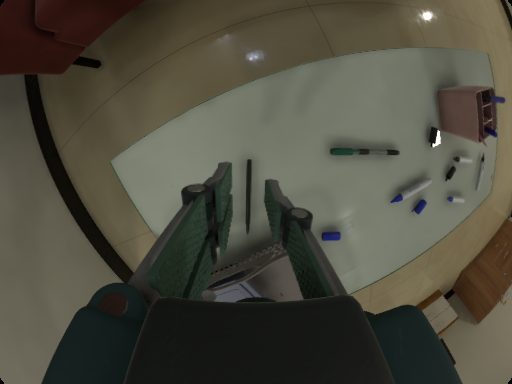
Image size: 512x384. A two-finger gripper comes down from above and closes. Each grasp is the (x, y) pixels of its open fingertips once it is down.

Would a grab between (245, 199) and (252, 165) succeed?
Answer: No

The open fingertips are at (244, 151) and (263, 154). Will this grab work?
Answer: No

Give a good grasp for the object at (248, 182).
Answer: [[239, 197], [257, 197]]

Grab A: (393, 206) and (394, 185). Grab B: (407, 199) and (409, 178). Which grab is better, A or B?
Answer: B

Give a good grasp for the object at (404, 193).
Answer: [[408, 178], [410, 197]]

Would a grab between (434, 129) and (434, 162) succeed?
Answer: No

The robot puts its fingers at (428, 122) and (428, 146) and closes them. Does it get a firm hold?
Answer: Yes

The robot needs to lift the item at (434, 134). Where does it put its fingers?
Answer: [[428, 116], [430, 151]]

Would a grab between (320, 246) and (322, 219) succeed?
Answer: Yes

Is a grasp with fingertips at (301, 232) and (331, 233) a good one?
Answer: No

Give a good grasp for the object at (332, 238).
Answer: [[315, 231], [343, 233]]

